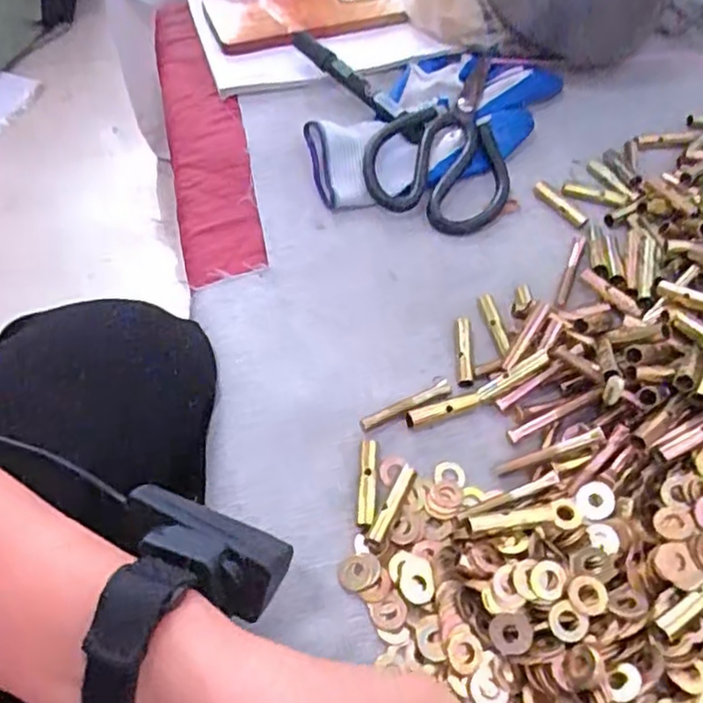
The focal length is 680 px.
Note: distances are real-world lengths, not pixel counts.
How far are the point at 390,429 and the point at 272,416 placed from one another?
0.064m

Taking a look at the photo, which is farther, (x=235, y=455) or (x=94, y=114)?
(x=94, y=114)

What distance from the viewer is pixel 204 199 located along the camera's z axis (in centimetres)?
45.4

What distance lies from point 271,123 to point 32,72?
806 millimetres

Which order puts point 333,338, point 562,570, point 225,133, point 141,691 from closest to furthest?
point 141,691 → point 562,570 → point 333,338 → point 225,133

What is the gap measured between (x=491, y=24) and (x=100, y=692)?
491 mm

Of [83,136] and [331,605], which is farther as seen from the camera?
[83,136]

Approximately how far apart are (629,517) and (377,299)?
18.6 cm

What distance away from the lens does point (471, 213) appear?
1.466 feet

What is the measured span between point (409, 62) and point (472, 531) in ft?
1.183

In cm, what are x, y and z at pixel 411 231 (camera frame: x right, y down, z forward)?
(3.9, -7.8, 44.3)

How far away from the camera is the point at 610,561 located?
0.312m

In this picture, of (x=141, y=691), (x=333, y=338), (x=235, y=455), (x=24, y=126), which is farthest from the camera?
(x=24, y=126)

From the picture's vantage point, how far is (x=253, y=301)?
0.408 meters

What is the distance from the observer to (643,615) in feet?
0.943

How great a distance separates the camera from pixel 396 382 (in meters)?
0.385

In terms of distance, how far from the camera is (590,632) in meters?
0.291

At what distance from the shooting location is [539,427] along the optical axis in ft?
1.176

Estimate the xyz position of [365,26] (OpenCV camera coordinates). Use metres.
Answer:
(0.011, -0.245, 0.513)

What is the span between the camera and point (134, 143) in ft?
3.388

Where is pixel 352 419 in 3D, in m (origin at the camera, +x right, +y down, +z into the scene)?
(0.001, 0.037, 0.371)

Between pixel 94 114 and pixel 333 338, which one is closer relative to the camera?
pixel 333 338

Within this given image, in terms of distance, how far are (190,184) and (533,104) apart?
0.252m
